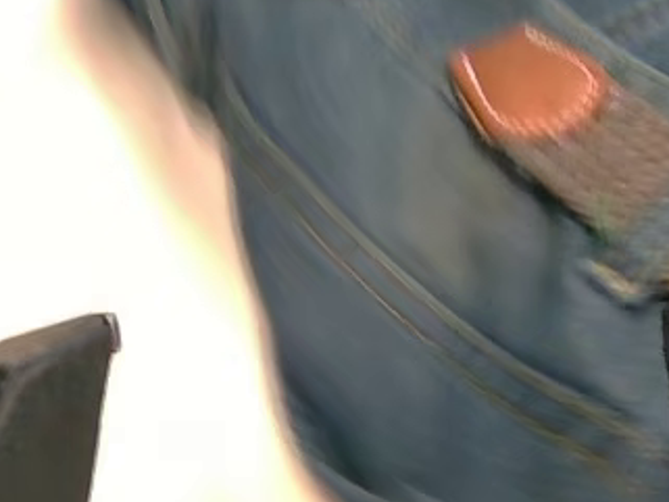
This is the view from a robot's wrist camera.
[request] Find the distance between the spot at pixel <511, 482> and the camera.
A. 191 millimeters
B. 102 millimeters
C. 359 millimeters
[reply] A
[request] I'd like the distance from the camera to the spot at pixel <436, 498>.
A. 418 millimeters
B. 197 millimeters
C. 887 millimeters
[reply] B
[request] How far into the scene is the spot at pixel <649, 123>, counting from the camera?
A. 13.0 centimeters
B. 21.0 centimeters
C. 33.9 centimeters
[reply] B
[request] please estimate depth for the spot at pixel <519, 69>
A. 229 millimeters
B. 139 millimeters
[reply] A
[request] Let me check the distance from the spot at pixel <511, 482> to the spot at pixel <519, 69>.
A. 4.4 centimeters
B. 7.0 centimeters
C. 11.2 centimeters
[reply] C
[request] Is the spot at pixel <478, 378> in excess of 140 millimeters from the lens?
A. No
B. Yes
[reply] B
